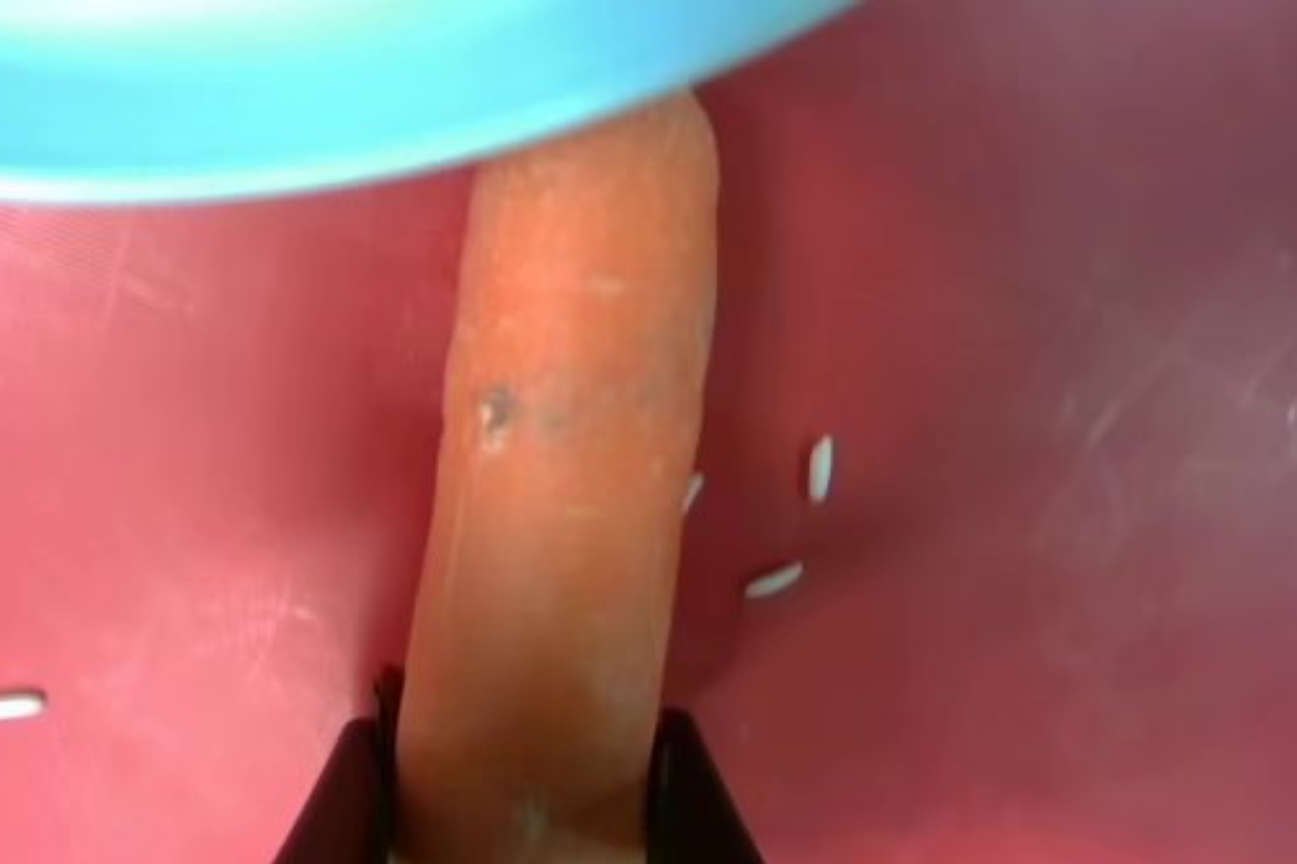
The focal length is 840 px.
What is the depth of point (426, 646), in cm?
7.9
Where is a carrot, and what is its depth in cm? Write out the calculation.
Location: (584, 323)
Edge pixels: (438, 497), (678, 526)
Size in pixels = sqrt((678 - 438)**2 + (526 - 497)**2) = 242 px
True size ~ 2.2 cm
Depth = focal length * true size / size in pixels = 840 * 2.2 / 242 = 7.6 cm
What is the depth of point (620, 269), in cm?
7.0
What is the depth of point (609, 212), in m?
0.069
